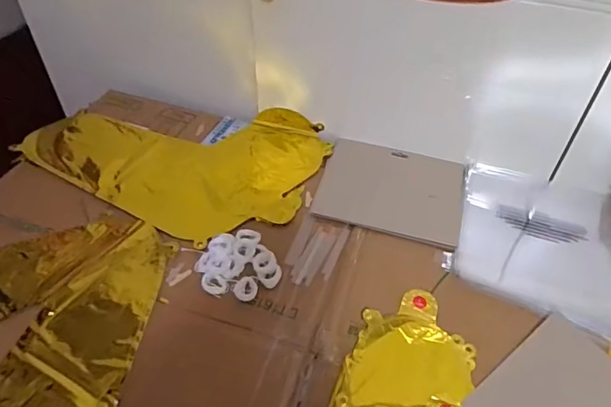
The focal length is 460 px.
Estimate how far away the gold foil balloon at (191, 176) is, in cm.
67.1
